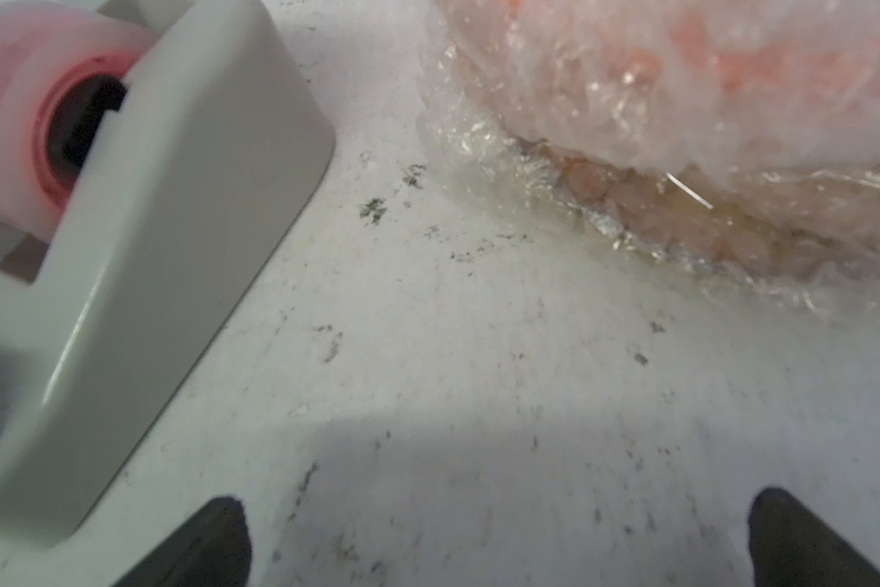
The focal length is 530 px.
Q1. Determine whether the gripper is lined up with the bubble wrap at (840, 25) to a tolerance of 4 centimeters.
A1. no

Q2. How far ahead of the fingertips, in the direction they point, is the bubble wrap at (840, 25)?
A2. approx. 2.3 centimeters

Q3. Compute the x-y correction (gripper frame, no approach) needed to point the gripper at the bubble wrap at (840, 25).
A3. right by 5.3 centimeters, then up by 7.7 centimeters

